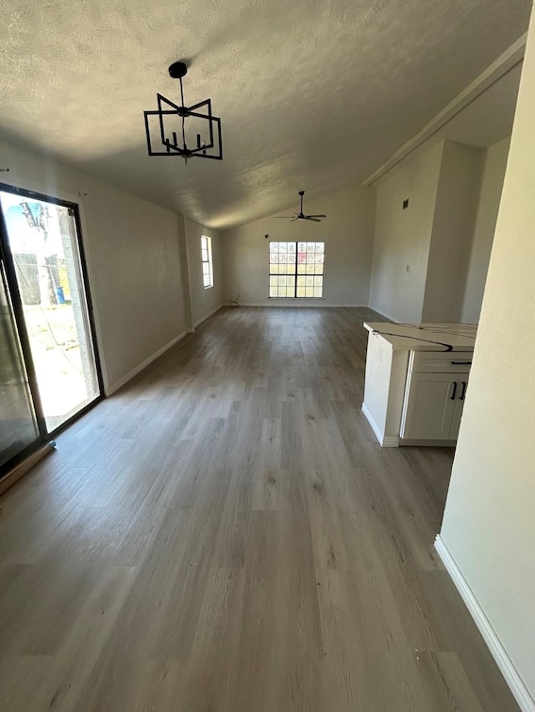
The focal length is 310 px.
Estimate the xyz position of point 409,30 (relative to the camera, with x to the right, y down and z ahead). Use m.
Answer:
(0.97, -2.24, 2.09)

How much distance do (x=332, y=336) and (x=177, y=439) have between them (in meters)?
4.20

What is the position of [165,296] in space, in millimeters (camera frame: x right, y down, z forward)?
(-1658, -981, 5190)

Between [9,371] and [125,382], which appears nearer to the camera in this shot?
[9,371]

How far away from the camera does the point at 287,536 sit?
67.6 inches

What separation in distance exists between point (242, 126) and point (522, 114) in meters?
2.48

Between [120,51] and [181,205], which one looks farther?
[181,205]

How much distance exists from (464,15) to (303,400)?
10.7ft

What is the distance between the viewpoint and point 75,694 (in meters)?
1.11

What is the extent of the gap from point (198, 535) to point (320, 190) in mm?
7598

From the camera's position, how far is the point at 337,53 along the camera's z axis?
213 cm

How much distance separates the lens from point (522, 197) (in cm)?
105

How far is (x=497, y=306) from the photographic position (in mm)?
1177

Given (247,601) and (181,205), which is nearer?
(247,601)

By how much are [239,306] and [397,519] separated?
8372 mm

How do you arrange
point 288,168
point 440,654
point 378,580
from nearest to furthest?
point 440,654
point 378,580
point 288,168

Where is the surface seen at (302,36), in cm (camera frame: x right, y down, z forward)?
(22, -195, 188)

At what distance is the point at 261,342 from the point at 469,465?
14.7ft

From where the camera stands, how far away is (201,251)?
730cm

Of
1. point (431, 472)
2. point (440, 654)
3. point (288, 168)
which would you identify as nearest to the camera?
point (440, 654)

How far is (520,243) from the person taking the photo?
1054 mm

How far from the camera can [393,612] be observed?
4.37 feet

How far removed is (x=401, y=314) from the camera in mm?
6978
